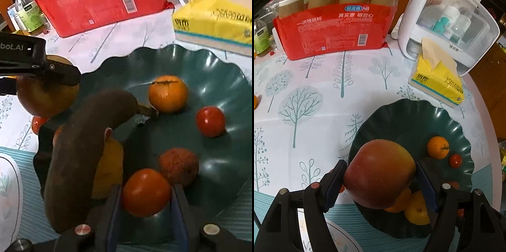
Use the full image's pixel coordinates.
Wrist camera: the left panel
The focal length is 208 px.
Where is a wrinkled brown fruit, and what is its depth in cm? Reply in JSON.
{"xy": [179, 165], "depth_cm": 15.3}
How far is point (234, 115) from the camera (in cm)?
18.8
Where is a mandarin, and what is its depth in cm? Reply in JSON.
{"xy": [167, 92], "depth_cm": 19.5}
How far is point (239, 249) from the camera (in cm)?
6.2
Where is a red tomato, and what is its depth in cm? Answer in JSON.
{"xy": [210, 121], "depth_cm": 17.7}
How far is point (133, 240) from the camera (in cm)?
13.6
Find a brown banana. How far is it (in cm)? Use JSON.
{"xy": [84, 160], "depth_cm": 12.6}
